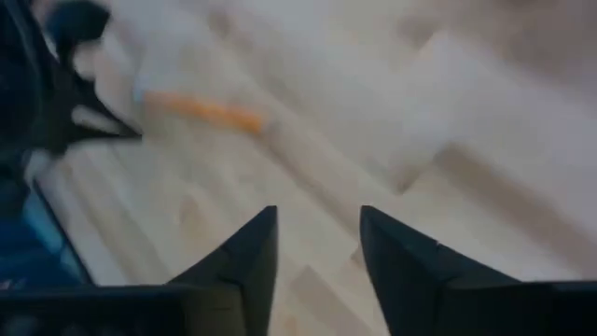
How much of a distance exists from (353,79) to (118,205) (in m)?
0.32

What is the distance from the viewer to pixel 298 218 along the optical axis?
0.23m

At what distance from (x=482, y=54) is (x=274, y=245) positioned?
0.508ft

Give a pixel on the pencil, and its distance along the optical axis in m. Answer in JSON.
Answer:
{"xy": [206, 110], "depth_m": 0.279}

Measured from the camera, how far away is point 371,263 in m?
0.09

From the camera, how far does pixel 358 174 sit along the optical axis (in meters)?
0.21

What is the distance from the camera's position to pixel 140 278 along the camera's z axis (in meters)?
0.36

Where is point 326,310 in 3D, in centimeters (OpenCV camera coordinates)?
(2.2, 10.8, 22.8)

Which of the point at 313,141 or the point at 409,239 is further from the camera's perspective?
the point at 313,141

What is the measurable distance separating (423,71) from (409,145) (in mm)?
44

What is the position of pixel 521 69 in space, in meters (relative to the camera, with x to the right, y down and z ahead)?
(0.116, -0.050, 0.155)

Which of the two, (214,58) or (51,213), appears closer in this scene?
(214,58)

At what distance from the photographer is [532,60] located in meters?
0.15

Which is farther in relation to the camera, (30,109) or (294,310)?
(294,310)

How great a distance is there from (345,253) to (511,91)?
14.0 cm

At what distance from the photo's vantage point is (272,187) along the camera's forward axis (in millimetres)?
246

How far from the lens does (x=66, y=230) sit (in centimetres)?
45.2

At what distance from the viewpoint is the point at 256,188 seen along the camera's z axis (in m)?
0.26
